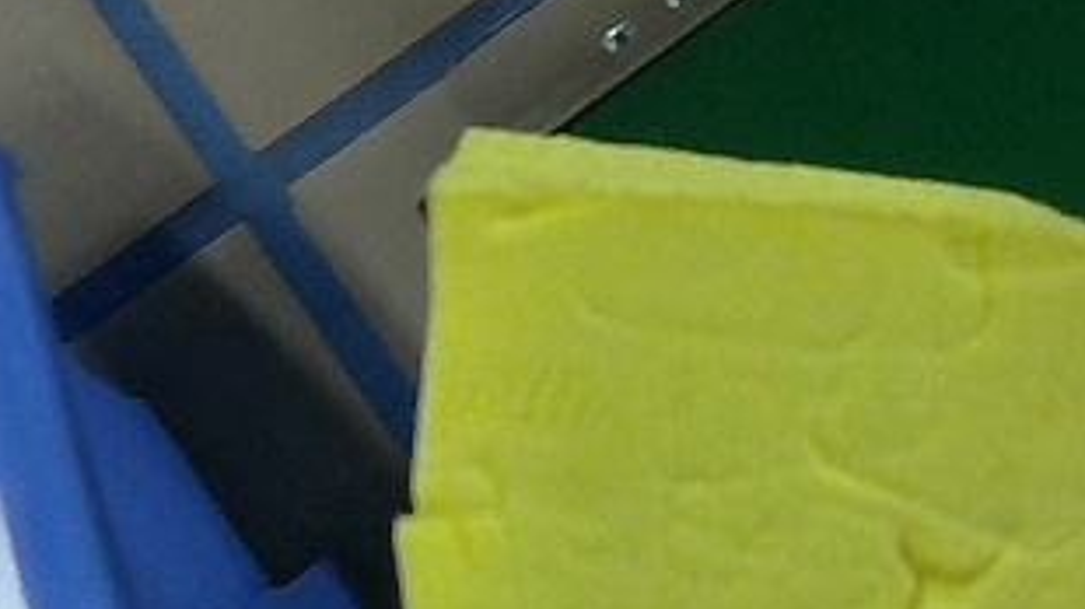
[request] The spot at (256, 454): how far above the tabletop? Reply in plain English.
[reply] Its height is 0.0 centimetres.
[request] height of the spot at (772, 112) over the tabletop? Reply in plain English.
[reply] It's 7.2 centimetres up.
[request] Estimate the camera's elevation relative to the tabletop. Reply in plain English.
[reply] The camera is at 34.6 centimetres.
